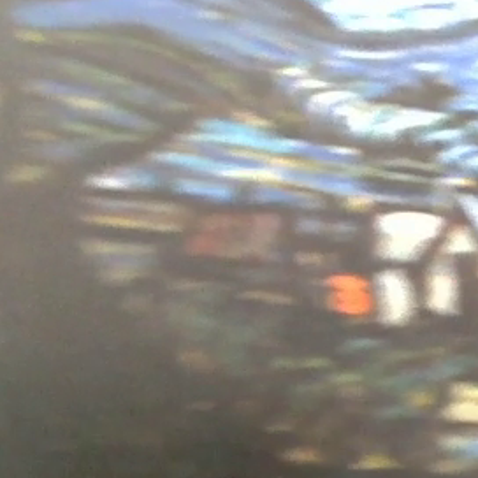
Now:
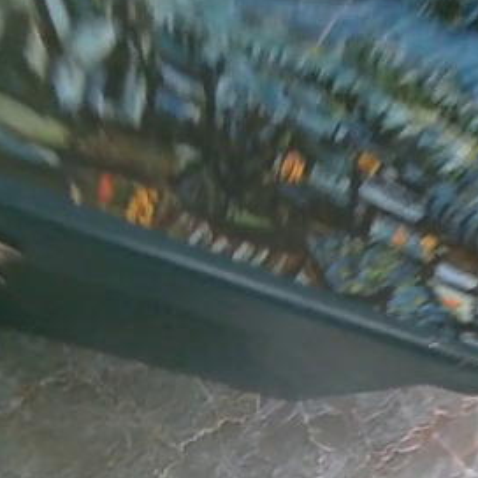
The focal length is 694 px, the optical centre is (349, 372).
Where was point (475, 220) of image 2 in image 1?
out of view
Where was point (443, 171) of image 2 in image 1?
out of view
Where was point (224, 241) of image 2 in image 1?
moved
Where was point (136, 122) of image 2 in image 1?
moved
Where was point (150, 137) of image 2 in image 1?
moved
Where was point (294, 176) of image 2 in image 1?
moved
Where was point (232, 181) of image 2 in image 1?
moved
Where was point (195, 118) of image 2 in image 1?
moved
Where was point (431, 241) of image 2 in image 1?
out of view
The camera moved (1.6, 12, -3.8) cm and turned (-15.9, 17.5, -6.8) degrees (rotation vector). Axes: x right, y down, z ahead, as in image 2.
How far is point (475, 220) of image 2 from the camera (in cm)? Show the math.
Match in image 1: out of view, so can't triangulate
Depth ≈ 8.6 cm
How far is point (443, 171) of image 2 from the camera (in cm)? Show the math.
Match in image 1: out of view, so can't triangulate
Depth ≈ 8.4 cm
